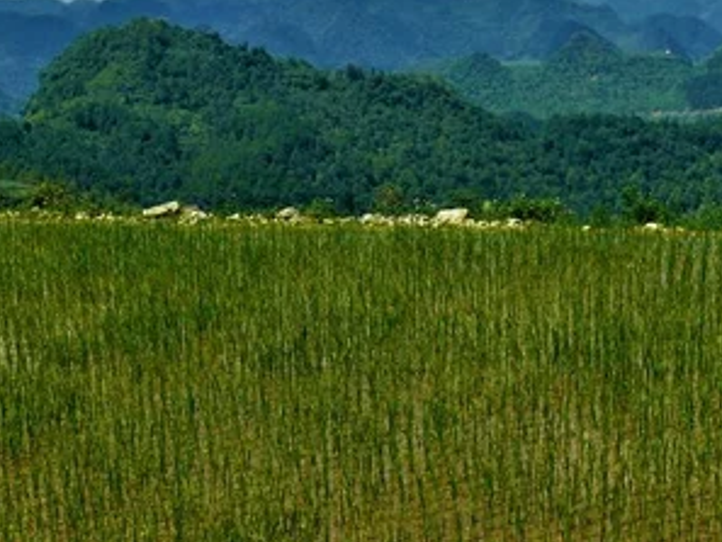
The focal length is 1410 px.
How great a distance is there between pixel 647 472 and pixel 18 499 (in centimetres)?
310

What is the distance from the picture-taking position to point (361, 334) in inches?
385

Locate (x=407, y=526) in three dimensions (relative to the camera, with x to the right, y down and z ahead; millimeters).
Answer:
(213, 1175, 6495)

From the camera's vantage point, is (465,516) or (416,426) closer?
(465,516)

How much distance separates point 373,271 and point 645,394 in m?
3.95

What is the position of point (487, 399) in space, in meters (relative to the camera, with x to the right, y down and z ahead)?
(0.75, 0.76, 8.35)

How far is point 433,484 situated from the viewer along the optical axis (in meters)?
7.01

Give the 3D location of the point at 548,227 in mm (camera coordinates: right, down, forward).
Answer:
(1865, -435, 14086)

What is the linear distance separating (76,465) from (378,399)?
188cm

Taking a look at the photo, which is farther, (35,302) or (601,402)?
(35,302)

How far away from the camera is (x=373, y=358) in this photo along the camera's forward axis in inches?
362

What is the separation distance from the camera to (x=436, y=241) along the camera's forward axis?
12986mm

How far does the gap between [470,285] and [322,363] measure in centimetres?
253

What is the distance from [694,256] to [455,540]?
6.78 m

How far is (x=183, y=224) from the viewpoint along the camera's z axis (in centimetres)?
1418

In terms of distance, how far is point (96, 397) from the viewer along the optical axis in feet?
27.7

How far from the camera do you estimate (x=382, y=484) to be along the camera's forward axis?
6954mm

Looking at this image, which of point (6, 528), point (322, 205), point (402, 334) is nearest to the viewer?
point (6, 528)

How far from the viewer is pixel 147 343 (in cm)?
965

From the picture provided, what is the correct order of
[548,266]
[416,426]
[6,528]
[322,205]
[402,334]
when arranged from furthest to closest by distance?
[322,205], [548,266], [402,334], [416,426], [6,528]

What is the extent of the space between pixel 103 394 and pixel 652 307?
4.10 meters

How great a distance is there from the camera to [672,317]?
9952 millimetres

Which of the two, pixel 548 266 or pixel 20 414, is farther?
pixel 548 266
